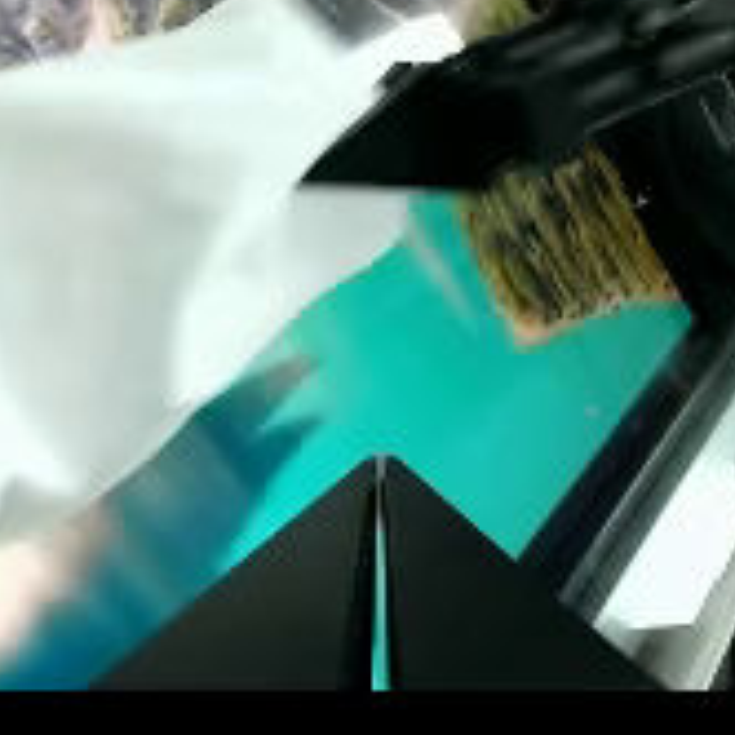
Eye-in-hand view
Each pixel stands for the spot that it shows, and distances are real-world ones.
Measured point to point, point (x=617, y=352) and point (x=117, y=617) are 50.1 cm apart.
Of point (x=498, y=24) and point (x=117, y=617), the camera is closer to point (x=117, y=617).
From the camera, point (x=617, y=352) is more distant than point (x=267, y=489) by 26.0 cm.
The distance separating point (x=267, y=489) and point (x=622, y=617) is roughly 29.8 cm.
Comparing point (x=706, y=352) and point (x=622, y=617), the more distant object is point (x=706, y=352).
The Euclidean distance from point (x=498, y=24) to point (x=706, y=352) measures 35.3 cm.
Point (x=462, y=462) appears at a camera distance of 74.3 cm.
